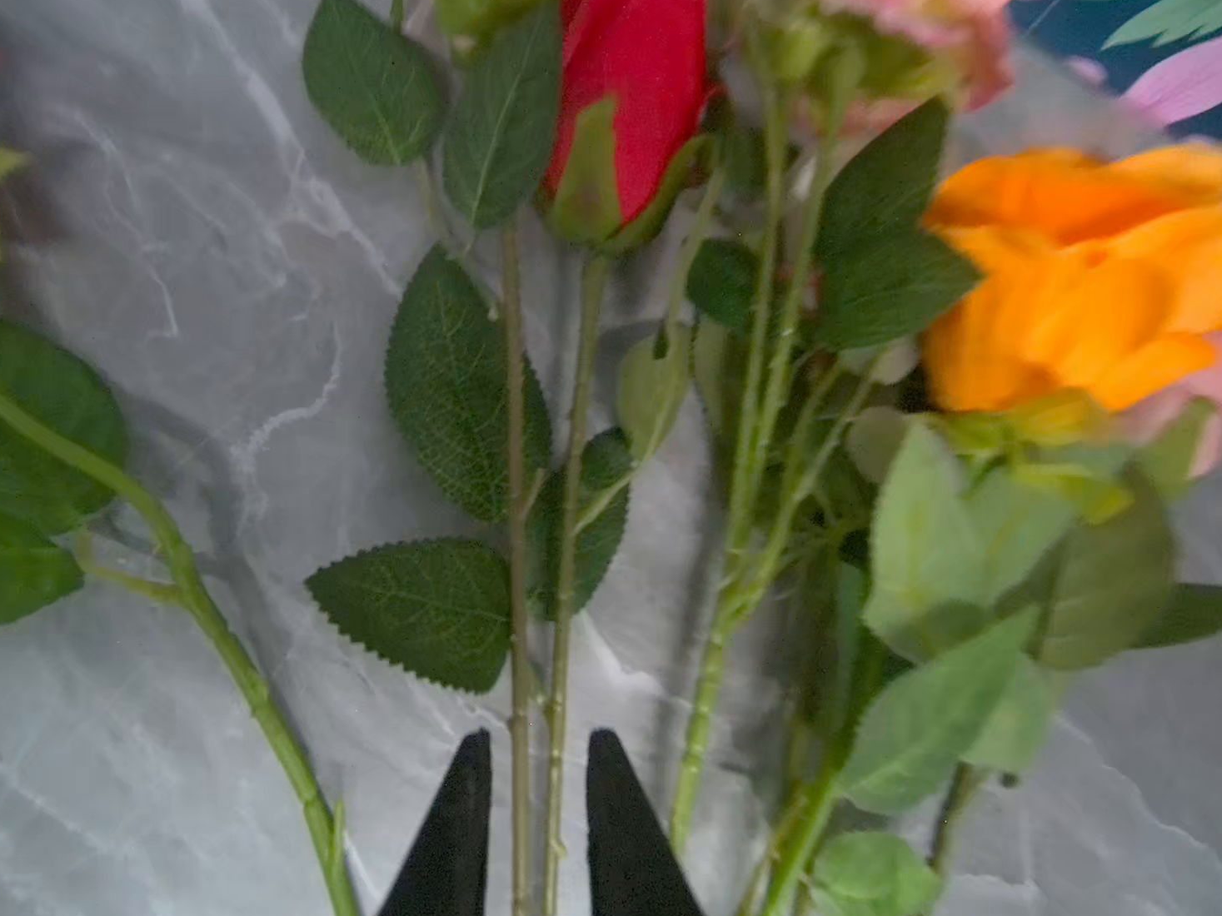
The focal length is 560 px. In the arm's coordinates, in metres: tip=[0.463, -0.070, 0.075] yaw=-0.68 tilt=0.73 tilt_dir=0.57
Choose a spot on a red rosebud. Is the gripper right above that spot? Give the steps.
Red rosebud: at (628, 87)
Spot straight below the gripper: (481, 703)
Gap right in the picture ≈ 0.022 m
Gap up in the picture ≈ 0.132 m
Picture right, in the arm's axes = (cos(yaw), sin(yaw)) = (cos(-0.68), sin(-0.68)) = (0.778, -0.629)
Picture up, in the arm's axes = (-sin(yaw), cos(yaw)) = (0.629, 0.778)
Move = gap right * picture right + gap up * picture up = 0.022 * (0.778, -0.629) + 0.132 * (0.629, 0.778) = (0.100, 0.089) m
Target = tip + move = (0.463, -0.070) + (0.100, 0.089) = (0.563, 0.019) m
Length of the move = sqrt(0.100^2 + 0.089^2) = 0.134 m
Lined up (within 0.02 m)? 0.134 >= 0.02, so no
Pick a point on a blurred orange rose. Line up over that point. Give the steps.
Blurred orange rose: at (1090, 287)
Spot straight below the gripper: (481, 703)
Gap right in the picture ≈ 0.110 m
Gap up in the picture ≈ 0.082 m
Picture right, in the arm's axes = (cos(yaw), sin(yaw)) = (cos(-0.68), sin(-0.68)) = (0.778, -0.629)
Picture up, in the arm's axes = (-sin(yaw), cos(yaw)) = (0.629, 0.778)
Move = gap right * picture right + gap up * picture up = 0.110 * (0.778, -0.629) + 0.082 * (0.629, 0.778) = (0.137, -0.005) m
Target = tip + move = (0.463, -0.070) + (0.137, -0.005) = (0.600, -0.075) m
Length of the move = sqrt(0.137^2 + (-0.005)^2) = 0.137 m
Lined up before the move (within 0.02 m)? 0.137 >= 0.02, so no
